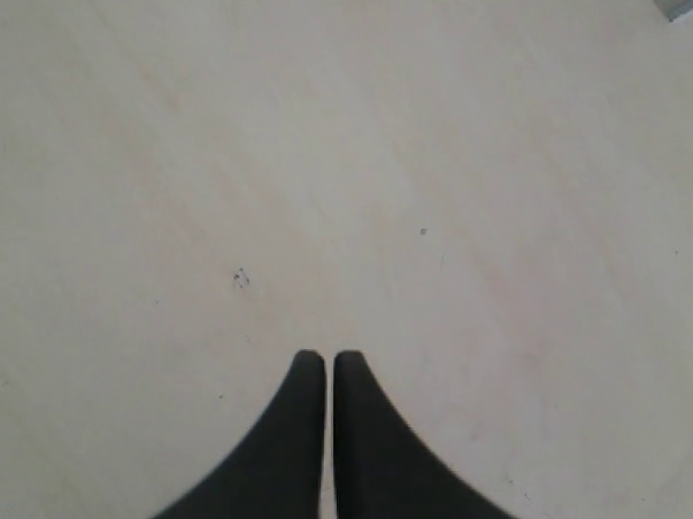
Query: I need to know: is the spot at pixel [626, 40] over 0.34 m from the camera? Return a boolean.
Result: True
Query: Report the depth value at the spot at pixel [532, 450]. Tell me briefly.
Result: About 0.396 m from the camera.
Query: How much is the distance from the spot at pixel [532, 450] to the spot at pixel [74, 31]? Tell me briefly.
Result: 0.396 m
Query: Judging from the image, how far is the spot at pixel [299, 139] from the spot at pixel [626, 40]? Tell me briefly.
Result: approx 0.269 m
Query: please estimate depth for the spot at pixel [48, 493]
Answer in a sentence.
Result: The spot at pixel [48, 493] sits about 0.317 m away.
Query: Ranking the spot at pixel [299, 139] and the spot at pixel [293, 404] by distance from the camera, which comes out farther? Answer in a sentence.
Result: It would be the spot at pixel [299, 139].
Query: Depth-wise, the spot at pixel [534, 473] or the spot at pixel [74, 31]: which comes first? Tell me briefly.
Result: The spot at pixel [74, 31], it seems.
